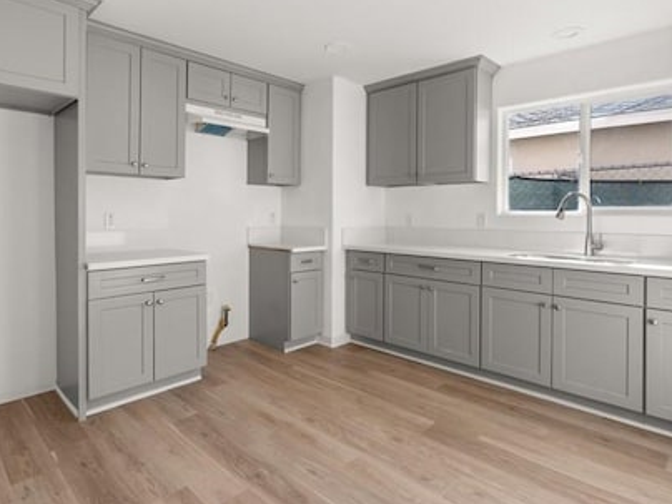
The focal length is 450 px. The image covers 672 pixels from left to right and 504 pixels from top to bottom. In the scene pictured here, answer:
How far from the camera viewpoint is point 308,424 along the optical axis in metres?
2.61

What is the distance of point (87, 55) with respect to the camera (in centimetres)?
270

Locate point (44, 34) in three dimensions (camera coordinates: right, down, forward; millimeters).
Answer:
(-1560, -1166, 2279)

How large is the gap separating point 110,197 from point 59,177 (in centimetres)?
42

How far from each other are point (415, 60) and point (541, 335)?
2212 mm

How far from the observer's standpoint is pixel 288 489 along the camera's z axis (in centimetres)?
203

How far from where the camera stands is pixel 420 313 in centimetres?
357

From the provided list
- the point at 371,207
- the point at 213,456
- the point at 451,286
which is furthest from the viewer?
the point at 371,207

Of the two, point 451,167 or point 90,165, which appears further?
point 451,167

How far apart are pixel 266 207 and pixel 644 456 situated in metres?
3.26

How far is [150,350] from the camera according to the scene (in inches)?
115

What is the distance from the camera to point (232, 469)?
2.17 metres

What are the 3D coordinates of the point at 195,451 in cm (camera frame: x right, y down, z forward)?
(-70, 98, 232)

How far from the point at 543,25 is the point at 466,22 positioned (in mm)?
493

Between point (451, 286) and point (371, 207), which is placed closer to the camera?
point (451, 286)

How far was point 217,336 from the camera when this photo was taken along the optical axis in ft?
12.9

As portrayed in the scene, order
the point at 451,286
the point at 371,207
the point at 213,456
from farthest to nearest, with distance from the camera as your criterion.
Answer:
the point at 371,207 → the point at 451,286 → the point at 213,456

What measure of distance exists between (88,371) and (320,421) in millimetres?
1366

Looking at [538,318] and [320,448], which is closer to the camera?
[320,448]

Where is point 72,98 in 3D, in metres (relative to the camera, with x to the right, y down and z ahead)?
(-1.50, -0.88, 2.47)

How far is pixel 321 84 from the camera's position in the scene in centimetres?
395

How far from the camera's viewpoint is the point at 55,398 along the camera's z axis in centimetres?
290

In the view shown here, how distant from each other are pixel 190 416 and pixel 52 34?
2.26 meters
